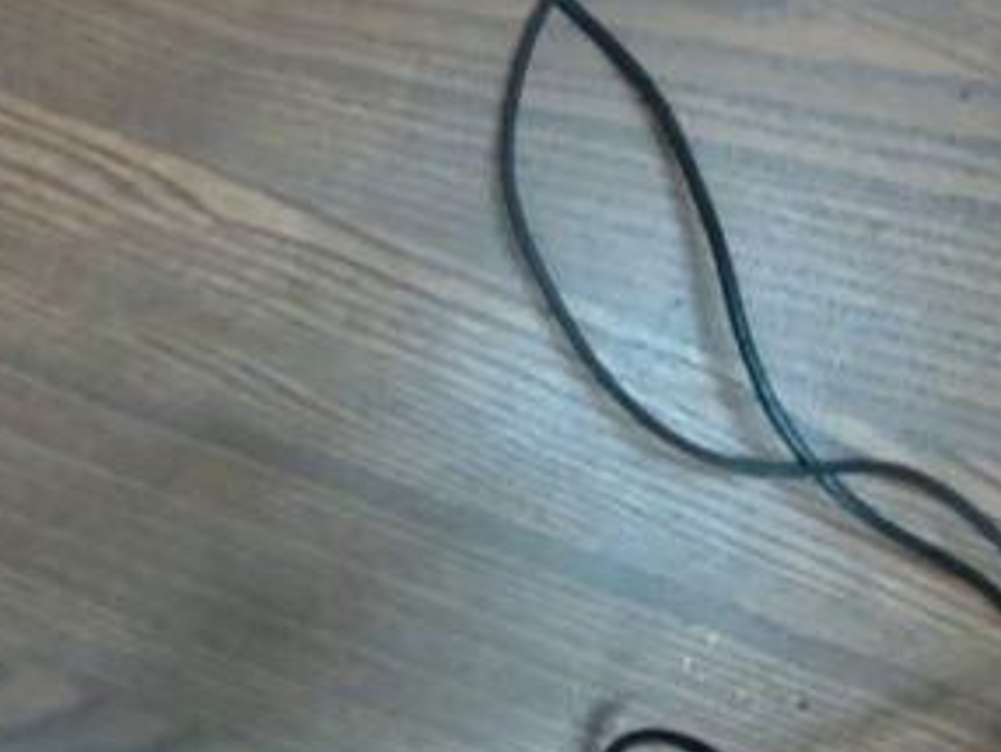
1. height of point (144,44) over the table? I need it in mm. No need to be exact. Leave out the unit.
0
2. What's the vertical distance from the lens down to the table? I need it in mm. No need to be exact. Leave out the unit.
356
